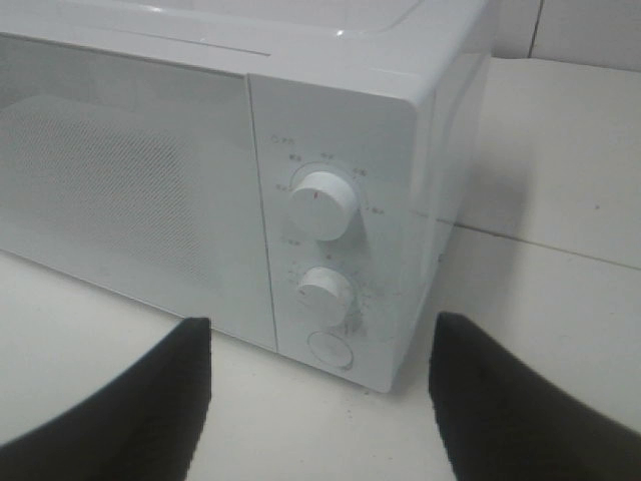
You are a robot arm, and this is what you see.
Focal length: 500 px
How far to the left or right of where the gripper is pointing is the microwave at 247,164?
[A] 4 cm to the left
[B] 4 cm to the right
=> A
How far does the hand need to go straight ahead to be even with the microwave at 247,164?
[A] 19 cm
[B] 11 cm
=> A
